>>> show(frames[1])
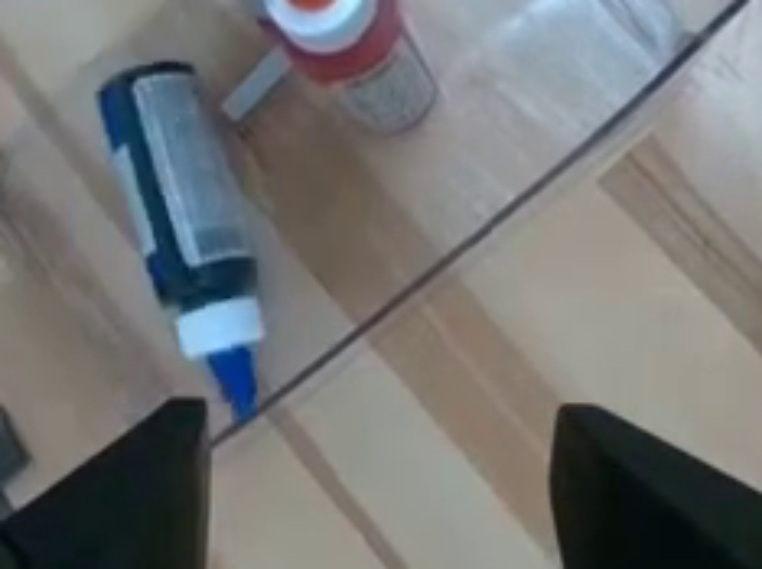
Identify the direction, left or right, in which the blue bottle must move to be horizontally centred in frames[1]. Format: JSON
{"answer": "right"}
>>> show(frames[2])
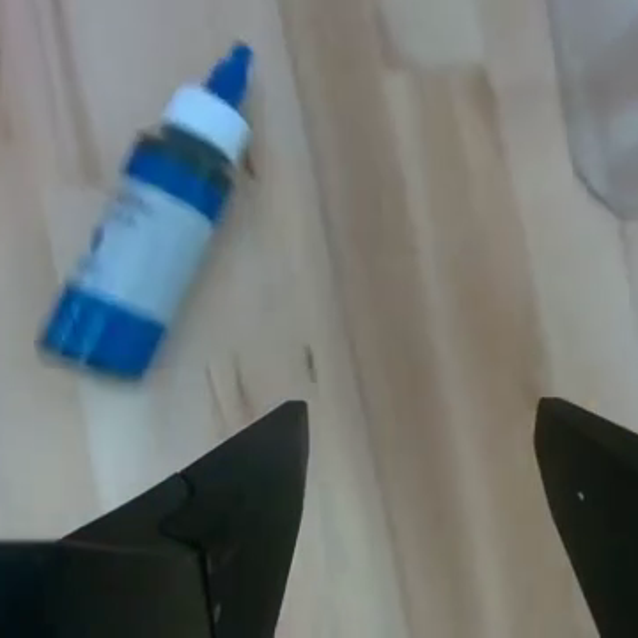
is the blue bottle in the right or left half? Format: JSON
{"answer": "left"}
